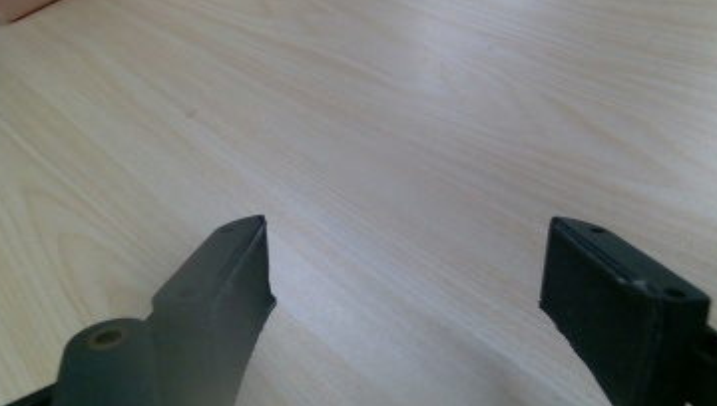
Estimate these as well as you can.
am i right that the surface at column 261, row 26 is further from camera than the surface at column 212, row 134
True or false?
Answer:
true
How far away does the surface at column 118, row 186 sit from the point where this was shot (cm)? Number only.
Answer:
20.2
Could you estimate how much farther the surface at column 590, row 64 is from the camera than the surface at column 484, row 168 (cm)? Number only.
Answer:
3.2
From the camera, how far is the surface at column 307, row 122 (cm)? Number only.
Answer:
21.2
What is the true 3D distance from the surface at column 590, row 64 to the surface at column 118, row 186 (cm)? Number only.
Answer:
23.4
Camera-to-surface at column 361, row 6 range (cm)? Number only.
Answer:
27.1
